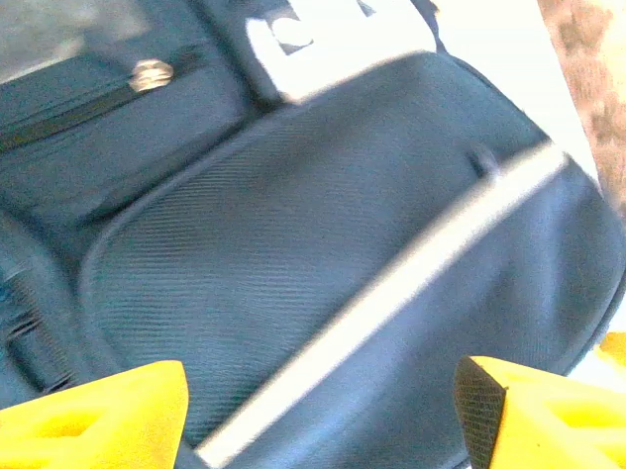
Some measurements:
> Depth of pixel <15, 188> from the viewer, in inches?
The camera is 6.7 inches from pixel <15, 188>.
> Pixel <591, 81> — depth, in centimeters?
It's roughly 53.9 centimeters from the lens.
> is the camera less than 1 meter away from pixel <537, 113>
Yep.
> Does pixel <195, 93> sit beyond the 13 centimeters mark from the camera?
Yep.
